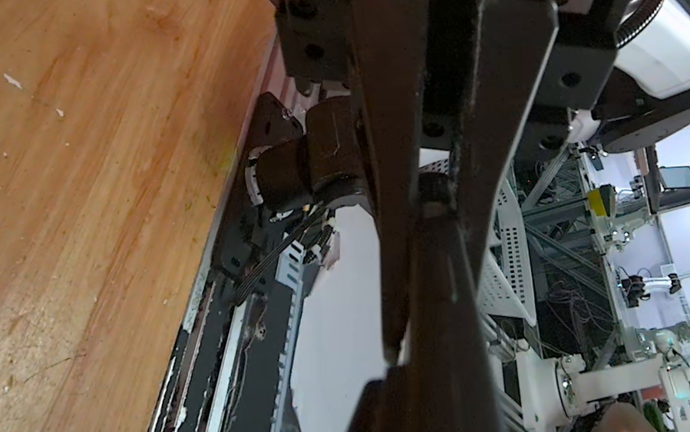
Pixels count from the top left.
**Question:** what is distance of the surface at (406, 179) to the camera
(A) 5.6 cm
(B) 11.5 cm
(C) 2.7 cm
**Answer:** B

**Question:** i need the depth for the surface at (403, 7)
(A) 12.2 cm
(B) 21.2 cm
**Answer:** A

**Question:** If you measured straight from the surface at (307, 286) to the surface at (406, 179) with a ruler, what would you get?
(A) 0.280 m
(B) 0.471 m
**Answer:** B

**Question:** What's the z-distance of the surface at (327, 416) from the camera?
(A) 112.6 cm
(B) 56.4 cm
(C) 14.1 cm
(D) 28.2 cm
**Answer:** B

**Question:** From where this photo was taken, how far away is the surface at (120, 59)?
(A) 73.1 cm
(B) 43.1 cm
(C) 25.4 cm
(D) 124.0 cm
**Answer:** B

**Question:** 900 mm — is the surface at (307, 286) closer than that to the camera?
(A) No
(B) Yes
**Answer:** B

